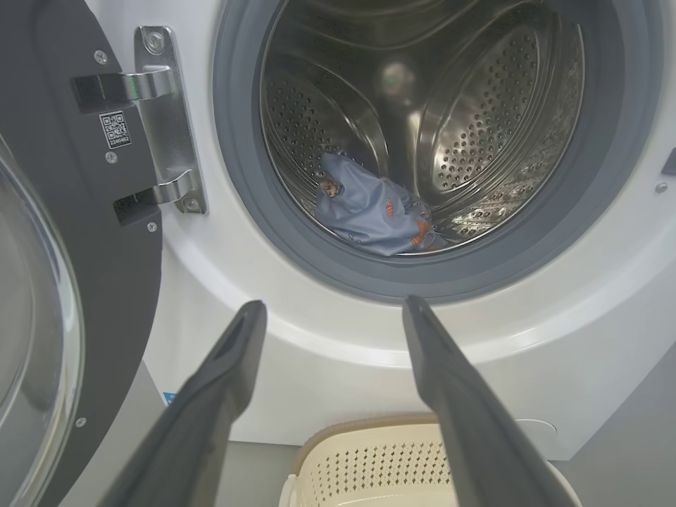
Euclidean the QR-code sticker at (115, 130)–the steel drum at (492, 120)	20.2 in
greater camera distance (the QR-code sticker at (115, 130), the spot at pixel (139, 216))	the spot at pixel (139, 216)
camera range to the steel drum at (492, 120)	20.7 in
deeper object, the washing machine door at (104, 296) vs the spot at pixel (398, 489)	the spot at pixel (398, 489)
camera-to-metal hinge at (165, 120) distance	9.5 in
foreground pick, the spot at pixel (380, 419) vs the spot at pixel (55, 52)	the spot at pixel (55, 52)
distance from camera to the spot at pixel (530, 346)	13.5 in
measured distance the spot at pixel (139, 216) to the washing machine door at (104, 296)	2.2 in
